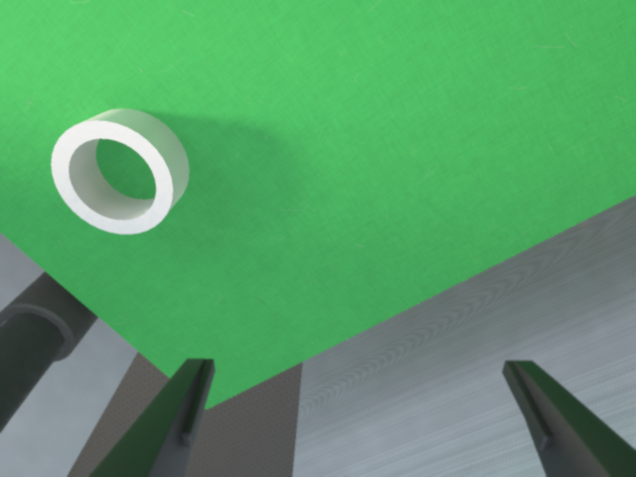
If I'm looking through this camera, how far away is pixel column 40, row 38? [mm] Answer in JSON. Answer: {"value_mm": 362}
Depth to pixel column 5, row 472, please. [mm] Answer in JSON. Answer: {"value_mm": 634}
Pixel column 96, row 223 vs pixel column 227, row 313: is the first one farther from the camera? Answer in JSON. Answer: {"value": false}
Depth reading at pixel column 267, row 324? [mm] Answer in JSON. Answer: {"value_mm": 503}
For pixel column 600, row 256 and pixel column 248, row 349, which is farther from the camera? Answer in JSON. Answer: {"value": "pixel column 600, row 256"}
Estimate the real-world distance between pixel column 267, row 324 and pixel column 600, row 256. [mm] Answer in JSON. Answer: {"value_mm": 516}
